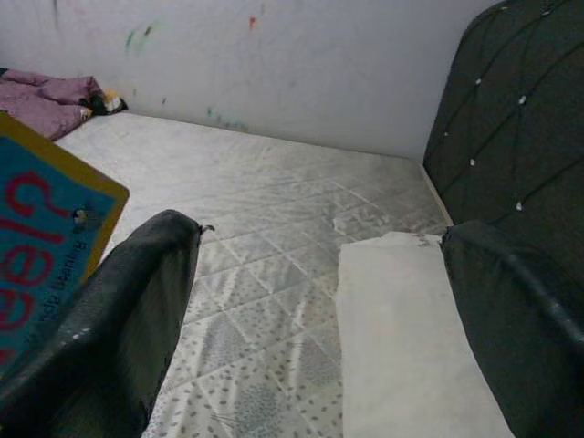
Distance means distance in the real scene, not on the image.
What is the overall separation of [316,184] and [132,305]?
107.5cm

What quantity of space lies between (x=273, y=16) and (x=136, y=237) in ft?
4.53

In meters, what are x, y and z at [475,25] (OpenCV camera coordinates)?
(0.548, -0.569, 1.113)

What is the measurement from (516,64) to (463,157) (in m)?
0.27

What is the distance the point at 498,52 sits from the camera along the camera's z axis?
0.91 m

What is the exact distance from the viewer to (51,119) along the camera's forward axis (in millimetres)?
1229

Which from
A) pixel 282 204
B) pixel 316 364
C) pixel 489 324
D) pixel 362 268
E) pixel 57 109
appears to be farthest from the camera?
pixel 57 109

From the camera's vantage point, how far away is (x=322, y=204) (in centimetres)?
102.2

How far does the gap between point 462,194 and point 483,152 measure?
12.6 cm

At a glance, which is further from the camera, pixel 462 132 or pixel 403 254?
pixel 462 132

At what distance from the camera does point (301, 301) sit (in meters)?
0.69

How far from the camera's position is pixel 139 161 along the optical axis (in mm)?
1109

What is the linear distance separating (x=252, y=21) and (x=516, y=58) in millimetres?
854

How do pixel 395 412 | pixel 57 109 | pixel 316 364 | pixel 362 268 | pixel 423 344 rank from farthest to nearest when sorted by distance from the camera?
pixel 57 109, pixel 362 268, pixel 316 364, pixel 423 344, pixel 395 412

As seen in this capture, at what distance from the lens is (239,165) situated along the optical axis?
1.18 meters

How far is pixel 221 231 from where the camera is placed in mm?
849

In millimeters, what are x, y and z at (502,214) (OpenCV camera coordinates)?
(434, -2, 769)

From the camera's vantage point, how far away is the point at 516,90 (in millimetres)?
797

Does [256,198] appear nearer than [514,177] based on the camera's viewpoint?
No

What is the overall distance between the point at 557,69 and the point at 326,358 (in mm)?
650

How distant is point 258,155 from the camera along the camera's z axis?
126.3 centimetres

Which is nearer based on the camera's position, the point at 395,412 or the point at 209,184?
the point at 395,412

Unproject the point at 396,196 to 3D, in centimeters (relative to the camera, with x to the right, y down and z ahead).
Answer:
(31.1, -5.6, 111.3)
